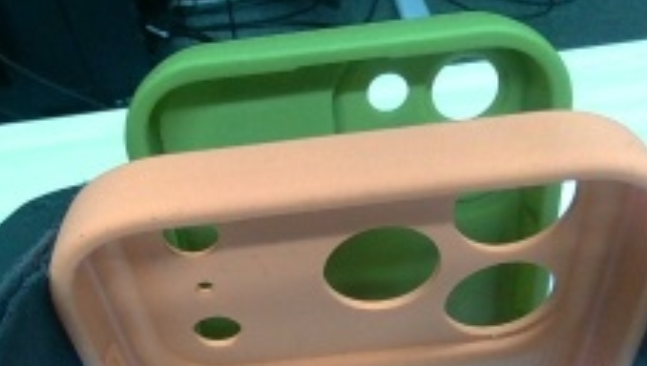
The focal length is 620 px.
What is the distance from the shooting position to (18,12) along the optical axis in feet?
3.642

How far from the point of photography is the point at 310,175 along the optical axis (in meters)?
0.068

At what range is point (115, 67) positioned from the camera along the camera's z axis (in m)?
1.235

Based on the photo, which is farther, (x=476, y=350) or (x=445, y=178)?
(x=476, y=350)

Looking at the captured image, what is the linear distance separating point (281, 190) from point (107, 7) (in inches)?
46.99

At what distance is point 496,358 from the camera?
0.305 ft

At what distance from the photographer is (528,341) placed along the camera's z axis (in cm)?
9.2

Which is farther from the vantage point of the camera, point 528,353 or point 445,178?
point 528,353

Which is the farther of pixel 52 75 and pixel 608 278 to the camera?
pixel 52 75

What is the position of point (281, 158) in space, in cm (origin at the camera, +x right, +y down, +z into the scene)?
(-0.5, -0.3, 7.1)

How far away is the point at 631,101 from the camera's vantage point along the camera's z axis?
332 millimetres

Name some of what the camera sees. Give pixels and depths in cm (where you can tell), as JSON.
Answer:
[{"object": "green case", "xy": [322, 95]}, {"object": "orange case", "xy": [365, 338], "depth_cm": 9.0}]

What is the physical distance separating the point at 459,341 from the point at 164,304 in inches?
1.68

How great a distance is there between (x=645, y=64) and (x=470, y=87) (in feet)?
0.321

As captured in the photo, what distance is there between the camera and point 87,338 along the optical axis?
0.076 metres

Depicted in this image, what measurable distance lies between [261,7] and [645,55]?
1330 millimetres

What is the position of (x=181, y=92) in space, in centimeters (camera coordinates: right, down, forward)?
(-2.0, -1.2, 8.5)

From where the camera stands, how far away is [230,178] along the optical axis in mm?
69
